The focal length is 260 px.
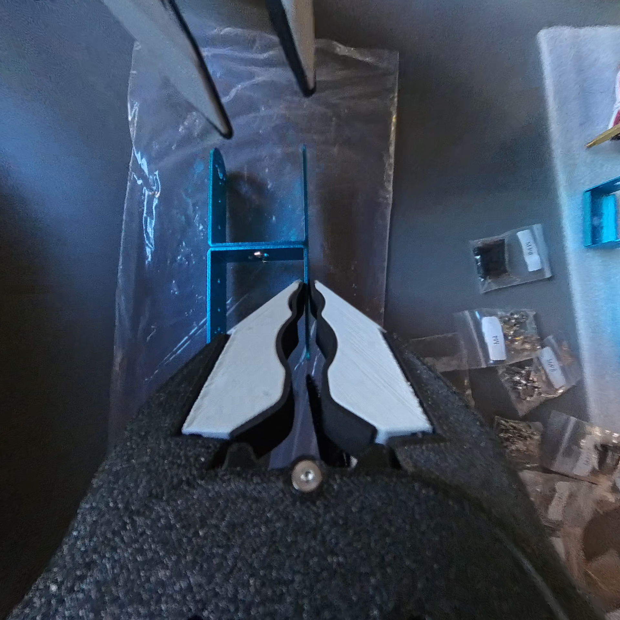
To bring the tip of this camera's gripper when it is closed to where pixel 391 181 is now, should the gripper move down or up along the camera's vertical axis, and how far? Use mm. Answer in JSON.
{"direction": "up", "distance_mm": 76}

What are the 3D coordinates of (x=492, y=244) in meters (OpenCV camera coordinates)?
(0.133, -0.048, 0.190)

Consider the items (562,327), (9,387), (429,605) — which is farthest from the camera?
(562,327)

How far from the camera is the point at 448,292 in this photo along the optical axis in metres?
0.19

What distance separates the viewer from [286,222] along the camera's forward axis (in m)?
0.18

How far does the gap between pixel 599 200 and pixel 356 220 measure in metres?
0.19

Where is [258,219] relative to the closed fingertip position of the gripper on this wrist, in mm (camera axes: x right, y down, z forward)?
(-34, -46, 24)

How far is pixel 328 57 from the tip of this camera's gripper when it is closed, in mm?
165

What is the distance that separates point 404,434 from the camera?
0.207 ft

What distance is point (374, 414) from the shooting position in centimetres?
6.7

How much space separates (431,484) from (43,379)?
0.22m

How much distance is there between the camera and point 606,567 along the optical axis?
0.633ft

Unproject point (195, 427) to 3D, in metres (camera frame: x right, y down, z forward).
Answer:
(-0.028, 0.029, 0.064)

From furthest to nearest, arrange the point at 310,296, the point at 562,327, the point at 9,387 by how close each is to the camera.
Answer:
the point at 562,327, the point at 9,387, the point at 310,296

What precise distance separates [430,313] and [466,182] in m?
0.10

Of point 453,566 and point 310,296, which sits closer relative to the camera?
point 453,566

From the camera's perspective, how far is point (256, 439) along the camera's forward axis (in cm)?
6.8

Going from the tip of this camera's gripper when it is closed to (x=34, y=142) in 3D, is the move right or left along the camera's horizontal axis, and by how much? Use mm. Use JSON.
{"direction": "left", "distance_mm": 172}

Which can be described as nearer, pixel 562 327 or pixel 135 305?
pixel 135 305

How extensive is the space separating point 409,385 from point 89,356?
0.19 meters

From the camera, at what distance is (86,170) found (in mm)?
166

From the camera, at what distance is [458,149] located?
191 mm

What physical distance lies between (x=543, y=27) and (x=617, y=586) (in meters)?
0.42

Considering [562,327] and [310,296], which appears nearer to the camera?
[310,296]

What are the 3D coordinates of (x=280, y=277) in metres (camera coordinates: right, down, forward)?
(-0.020, -0.022, 0.177)

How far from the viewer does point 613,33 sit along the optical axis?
7.87 inches

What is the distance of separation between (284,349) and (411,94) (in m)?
0.21
